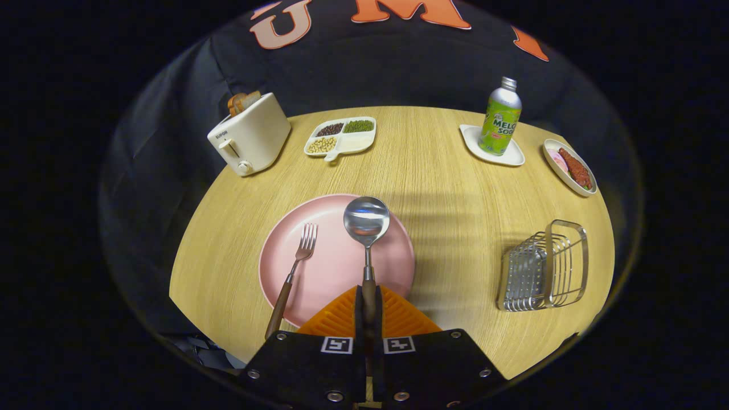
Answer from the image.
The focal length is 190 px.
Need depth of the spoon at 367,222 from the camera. 6.5 inches
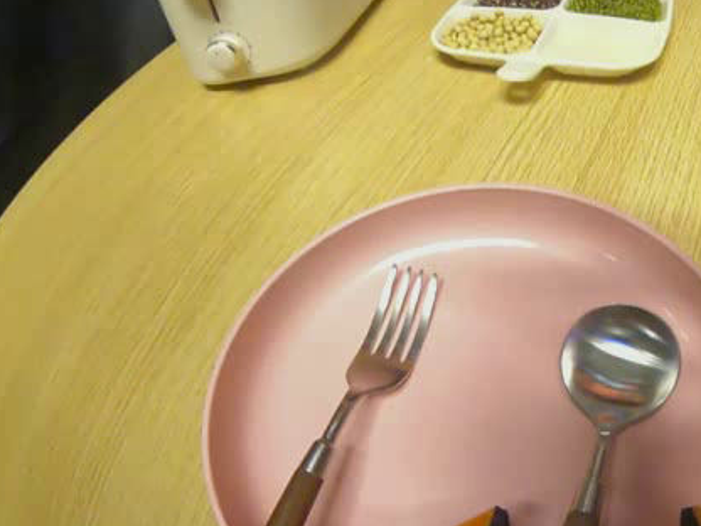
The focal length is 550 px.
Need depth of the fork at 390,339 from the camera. 9.1 inches
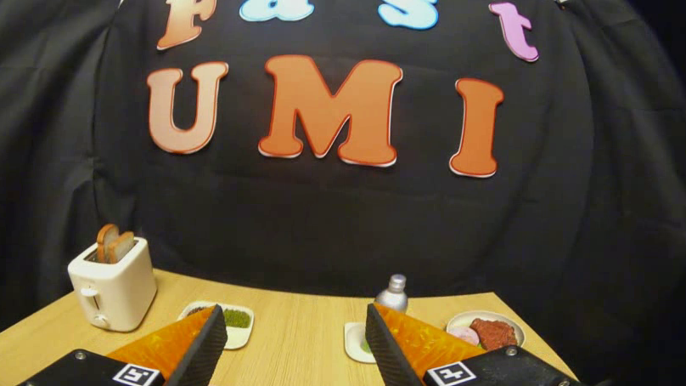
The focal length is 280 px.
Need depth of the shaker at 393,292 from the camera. 17.0 inches
